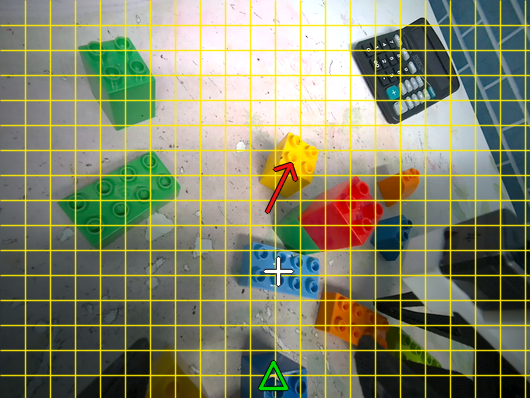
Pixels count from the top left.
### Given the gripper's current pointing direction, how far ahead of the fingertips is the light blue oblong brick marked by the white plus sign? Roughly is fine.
7 cm along the approach axis.

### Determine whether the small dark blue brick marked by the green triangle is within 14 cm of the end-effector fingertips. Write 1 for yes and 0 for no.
1

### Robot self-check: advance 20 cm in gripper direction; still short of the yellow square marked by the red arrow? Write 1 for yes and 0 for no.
0

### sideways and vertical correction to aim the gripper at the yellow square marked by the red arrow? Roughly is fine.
3 cm to the right and 4 cm up.

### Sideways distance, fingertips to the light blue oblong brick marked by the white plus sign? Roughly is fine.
Probably 2 cm to the right.

